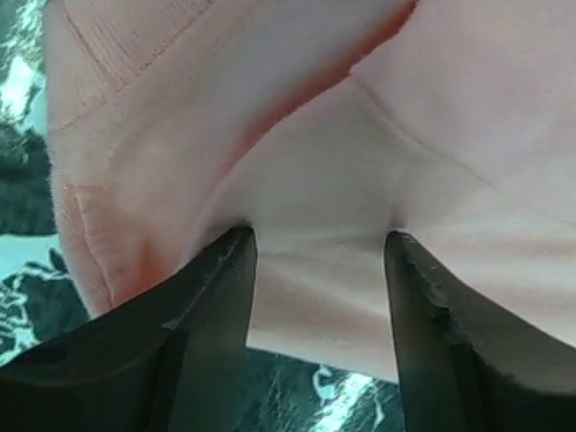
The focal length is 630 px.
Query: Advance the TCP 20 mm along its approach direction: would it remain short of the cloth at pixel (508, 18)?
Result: Yes.
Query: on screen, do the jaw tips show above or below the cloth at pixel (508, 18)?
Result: Below.
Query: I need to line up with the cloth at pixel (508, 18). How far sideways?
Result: 0.042 m right.
